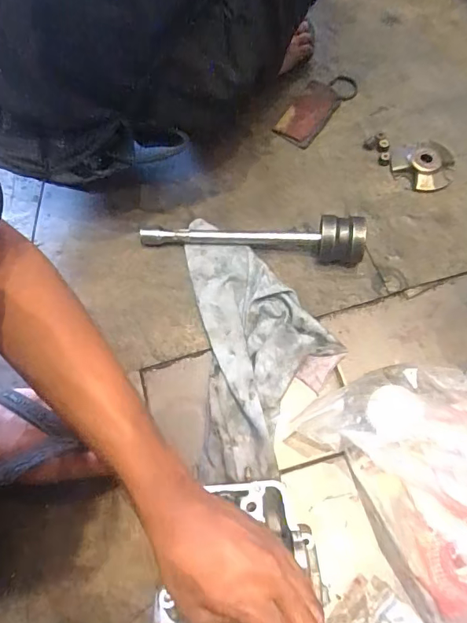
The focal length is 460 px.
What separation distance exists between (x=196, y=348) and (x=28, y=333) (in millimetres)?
227

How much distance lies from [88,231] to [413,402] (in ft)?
1.408

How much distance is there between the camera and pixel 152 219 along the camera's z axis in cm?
58.5

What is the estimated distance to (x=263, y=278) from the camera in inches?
20.16

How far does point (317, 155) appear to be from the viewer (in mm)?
596

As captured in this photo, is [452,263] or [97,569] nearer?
[97,569]

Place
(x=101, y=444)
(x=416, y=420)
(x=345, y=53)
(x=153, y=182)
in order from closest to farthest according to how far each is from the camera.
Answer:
1. (x=101, y=444)
2. (x=416, y=420)
3. (x=153, y=182)
4. (x=345, y=53)

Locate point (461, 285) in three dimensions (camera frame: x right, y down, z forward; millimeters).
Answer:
(256, -30, 519)

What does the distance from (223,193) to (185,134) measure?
97 mm

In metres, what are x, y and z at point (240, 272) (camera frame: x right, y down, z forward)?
(0.008, -0.046, 0.537)

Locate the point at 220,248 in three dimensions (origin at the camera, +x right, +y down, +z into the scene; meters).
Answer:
(-0.016, -0.077, 0.549)

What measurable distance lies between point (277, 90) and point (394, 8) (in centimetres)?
24.5

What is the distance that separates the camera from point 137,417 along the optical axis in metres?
0.324

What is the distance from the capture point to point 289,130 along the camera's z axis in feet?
2.010

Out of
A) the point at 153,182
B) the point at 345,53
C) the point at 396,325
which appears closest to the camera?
the point at 396,325

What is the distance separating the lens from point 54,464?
1.393 ft

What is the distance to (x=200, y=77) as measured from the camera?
0.451 m

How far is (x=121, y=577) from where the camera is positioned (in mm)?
427

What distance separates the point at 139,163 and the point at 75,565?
0.431 meters

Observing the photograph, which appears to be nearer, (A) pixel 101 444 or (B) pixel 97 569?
(A) pixel 101 444

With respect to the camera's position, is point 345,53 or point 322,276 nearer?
point 322,276

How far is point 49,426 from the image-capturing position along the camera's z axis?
1.455 feet

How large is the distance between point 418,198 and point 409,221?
0.039 metres
